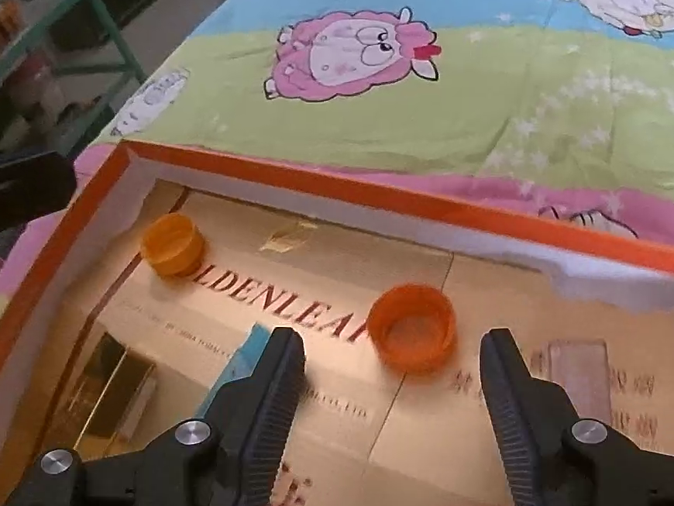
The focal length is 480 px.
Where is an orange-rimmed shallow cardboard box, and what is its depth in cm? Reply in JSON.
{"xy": [435, 207], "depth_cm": 17.0}
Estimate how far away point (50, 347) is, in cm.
19.1
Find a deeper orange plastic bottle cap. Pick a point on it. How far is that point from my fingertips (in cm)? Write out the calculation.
Where the fingertips would meet: pixel (399, 348), depth ≈ 12.9 cm
Deeper orange plastic bottle cap: pixel (412, 326), depth ≈ 16.8 cm
Ahead = object depth - fingertip depth = 16.8 - 12.9 = 3.9 cm
Right of the fingertips ≈ 0.5 cm
Down from the fingertips ≈ 0.3 cm
Straight-line distance = sqrt(ahead^2 + right^2 + down^2) = sqrt(3.9^2 + 0.5^2 + 0.3^2) = 3.9 cm
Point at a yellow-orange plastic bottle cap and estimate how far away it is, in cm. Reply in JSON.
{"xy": [171, 244], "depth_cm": 20.6}
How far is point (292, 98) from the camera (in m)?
0.276
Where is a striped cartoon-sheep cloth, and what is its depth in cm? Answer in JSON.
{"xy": [599, 104], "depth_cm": 22.7}
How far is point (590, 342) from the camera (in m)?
0.136
